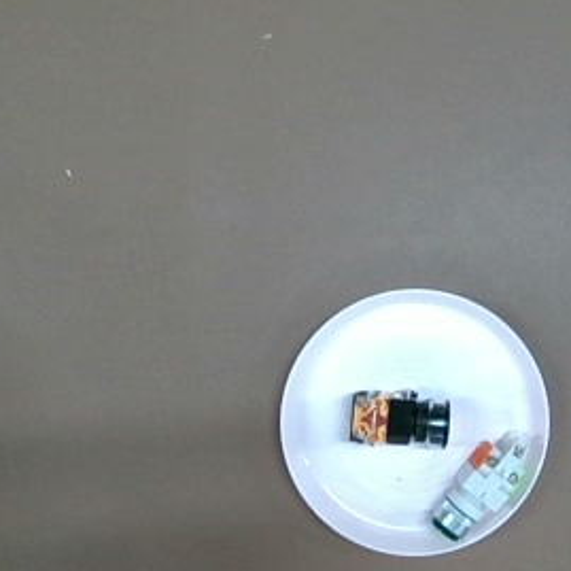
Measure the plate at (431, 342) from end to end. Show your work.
True size ≈ 18.4 cm
Edges: (281, 422), (548, 422)
Apparent size = 548 - 281 = 267 px
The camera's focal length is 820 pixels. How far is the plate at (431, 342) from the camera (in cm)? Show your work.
Distance from the camera = focal length × true size / apparent size = 820 × 18.4 / 267 = 56.5 cm
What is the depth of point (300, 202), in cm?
57.1
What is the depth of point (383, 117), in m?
0.566
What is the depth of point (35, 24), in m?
0.565
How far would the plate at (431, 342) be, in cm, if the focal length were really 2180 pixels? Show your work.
Distance from the camera = focal length × true size / apparent size = 2180 × 18.4 / 267 = 150.2 cm
